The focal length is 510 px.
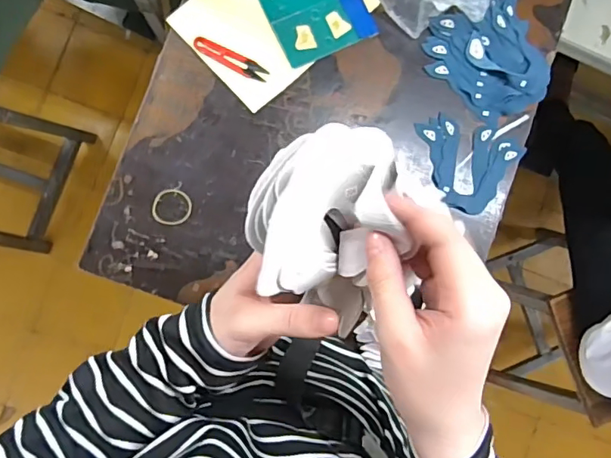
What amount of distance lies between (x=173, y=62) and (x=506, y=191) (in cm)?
47.0

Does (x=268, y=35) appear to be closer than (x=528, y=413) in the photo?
Yes

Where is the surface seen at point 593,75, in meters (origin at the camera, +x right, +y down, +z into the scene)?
(0.788, -0.418, 1.337)

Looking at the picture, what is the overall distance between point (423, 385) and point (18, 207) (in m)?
1.297

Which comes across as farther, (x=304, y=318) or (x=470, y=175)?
(x=470, y=175)

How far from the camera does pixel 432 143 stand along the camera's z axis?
2.238 feet

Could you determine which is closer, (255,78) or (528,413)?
(255,78)

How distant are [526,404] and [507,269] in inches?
16.44

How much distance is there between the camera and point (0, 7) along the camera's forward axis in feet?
2.464

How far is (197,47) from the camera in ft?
2.175

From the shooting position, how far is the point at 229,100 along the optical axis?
672 millimetres

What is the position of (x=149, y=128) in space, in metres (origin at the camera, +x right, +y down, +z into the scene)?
(-0.194, -0.126, 0.659)

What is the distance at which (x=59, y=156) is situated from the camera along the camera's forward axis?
1.265m

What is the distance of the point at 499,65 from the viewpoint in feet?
2.180

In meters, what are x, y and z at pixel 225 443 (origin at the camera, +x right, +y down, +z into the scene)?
(-0.045, 0.123, 0.303)

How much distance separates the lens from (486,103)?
686 millimetres

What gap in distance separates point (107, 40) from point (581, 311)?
1263mm

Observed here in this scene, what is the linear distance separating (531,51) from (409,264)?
538 mm

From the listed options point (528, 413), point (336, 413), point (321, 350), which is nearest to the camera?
point (336, 413)

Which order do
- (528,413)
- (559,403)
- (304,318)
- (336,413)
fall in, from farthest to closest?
1. (528,413)
2. (559,403)
3. (336,413)
4. (304,318)

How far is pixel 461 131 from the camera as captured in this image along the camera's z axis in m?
0.692

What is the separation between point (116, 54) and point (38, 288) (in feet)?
2.131

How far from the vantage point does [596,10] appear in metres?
0.768
